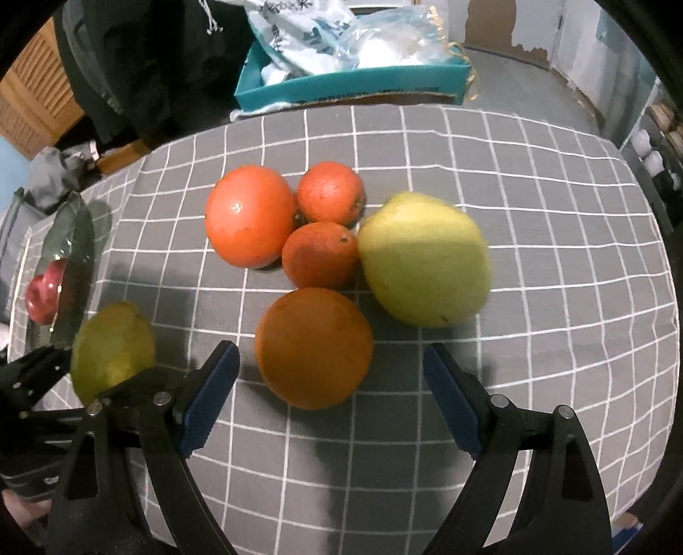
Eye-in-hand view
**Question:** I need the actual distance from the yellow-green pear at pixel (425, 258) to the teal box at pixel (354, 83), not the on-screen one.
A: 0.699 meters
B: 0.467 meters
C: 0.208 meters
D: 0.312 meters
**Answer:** D: 0.312 meters

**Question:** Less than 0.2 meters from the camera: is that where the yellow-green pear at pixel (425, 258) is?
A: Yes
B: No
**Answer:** A: Yes

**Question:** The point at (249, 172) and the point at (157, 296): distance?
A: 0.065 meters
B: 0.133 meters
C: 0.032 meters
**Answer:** B: 0.133 meters

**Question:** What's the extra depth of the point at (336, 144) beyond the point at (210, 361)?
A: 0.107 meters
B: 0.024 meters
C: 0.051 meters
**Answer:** A: 0.107 meters

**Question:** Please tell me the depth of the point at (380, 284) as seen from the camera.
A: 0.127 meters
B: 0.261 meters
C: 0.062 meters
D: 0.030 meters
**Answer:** A: 0.127 meters

